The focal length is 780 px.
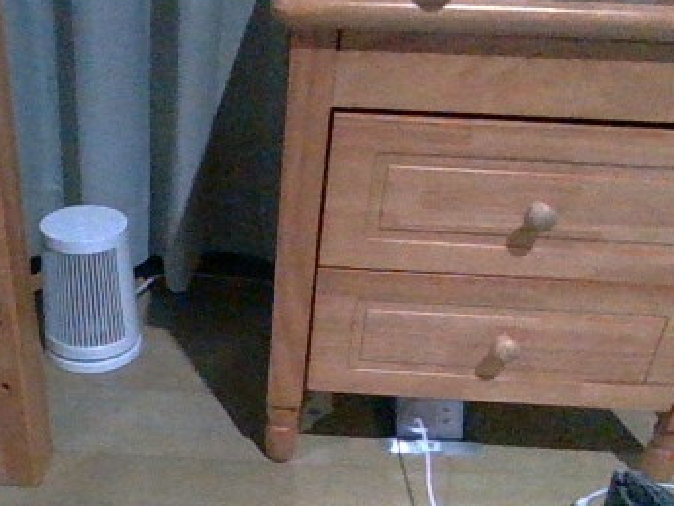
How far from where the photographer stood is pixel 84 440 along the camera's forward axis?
0.863m

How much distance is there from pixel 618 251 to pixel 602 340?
9.8 centimetres

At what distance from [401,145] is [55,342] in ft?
1.689

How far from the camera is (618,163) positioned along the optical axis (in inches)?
28.39

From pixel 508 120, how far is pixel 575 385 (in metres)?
0.297

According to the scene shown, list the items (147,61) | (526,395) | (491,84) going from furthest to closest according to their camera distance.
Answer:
1. (147,61)
2. (526,395)
3. (491,84)

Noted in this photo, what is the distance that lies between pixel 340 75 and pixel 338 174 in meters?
0.090

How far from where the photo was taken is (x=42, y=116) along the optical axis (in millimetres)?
1025

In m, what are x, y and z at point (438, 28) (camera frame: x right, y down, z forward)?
(0.076, -0.173, 0.644)

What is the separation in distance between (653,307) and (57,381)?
68.2 cm

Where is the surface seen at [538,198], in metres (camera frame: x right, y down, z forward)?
(0.175, -0.047, 0.731)

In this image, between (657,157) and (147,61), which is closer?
(657,157)

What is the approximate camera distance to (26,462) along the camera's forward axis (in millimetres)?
753

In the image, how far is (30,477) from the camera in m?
0.760

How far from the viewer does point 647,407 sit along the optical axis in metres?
0.846

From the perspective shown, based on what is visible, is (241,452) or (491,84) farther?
(241,452)

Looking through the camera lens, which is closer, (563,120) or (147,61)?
(563,120)

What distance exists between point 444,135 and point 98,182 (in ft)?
1.836

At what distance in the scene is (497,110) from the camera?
27.13 inches

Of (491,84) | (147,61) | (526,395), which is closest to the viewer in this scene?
(491,84)

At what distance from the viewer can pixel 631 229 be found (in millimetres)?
749

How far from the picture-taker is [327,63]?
0.663m

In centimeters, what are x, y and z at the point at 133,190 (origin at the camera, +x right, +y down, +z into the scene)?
(-28.7, -8.9, 108.8)
